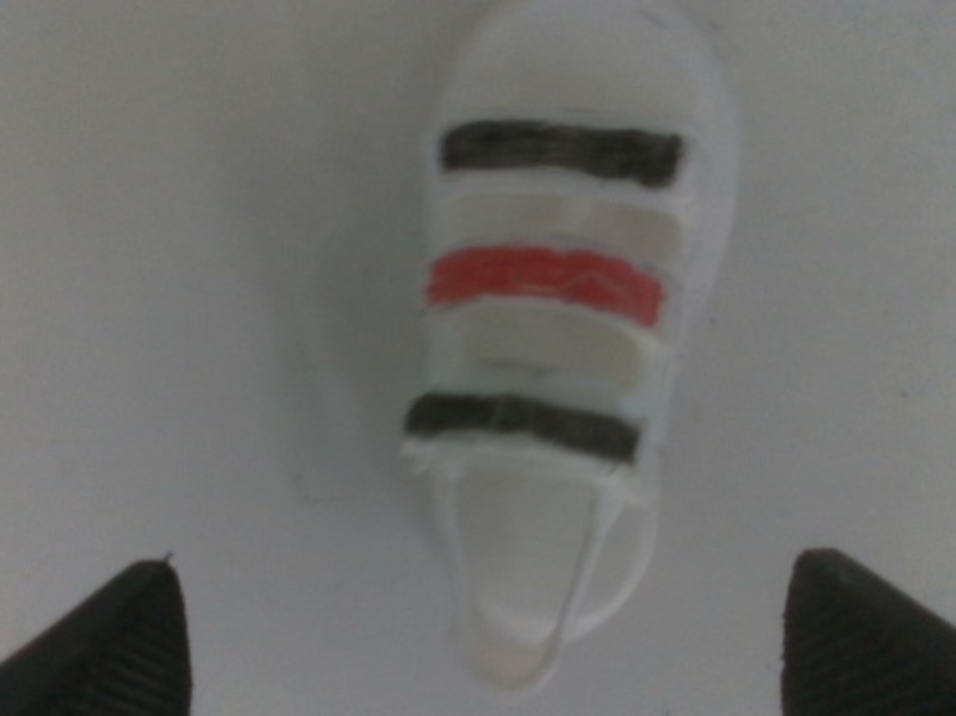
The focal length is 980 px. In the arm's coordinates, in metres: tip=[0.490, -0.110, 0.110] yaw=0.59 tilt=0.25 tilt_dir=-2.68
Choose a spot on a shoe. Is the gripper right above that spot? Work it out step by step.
Shoe: at (550, 325)
Where the gripper would land: (544, 489)
Gap right in the image: about 0.000 m
Gap up in the image: about 0.027 m
Image right, in the arm's axes = (cos(yaw), sin(yaw)) = (cos(0.59), sin(0.59)) = (0.831, 0.556)
Image up, in the arm's axes = (-sin(yaw), cos(yaw)) = (-0.556, 0.831)
Move = gap right * image right + gap up * image up = 0.000 * (0.831, 0.556) + 0.027 * (-0.556, 0.831) = (-0.015, 0.022) m
Goal = tip + move = (0.490, -0.110) + (-0.015, 0.022) = (0.475, -0.088) m
Distance to move = sqrt((-0.015)^2 + 0.022^2) = 0.027 m
Lined up (within 0.02 m)? 0.027 >= 0.02, so no
